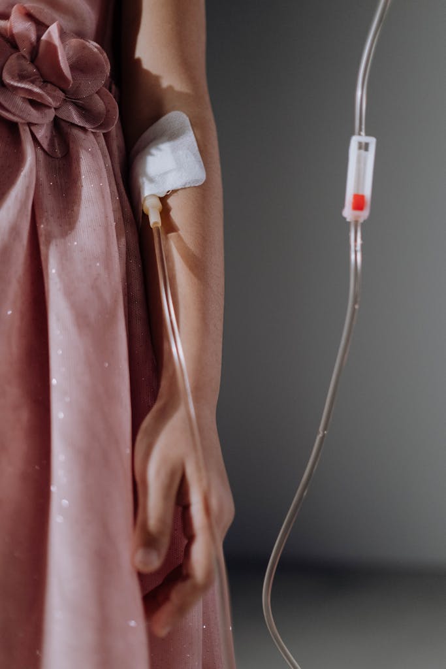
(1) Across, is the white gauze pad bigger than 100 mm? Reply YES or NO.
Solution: NO.
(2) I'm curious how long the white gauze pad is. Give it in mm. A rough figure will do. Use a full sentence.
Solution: The maximum extent of the white gauze pad is roughly 66 mm.
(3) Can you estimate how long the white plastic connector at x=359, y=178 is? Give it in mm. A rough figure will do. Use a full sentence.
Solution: In real life, the white plastic connector at x=359, y=178 is about 45 mm long.
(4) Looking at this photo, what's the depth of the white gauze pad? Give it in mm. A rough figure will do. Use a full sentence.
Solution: Along the camera's viewing axis, the white gauze pad is 559 mm out.
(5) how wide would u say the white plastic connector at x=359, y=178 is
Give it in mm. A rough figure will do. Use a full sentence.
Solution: From the image, the width of the white plastic connector at x=359, y=178 is estimated at 14 mm.
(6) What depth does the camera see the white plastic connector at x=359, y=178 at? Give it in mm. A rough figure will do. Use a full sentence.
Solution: From the lens, the white plastic connector at x=359, y=178 is about 528 mm away.
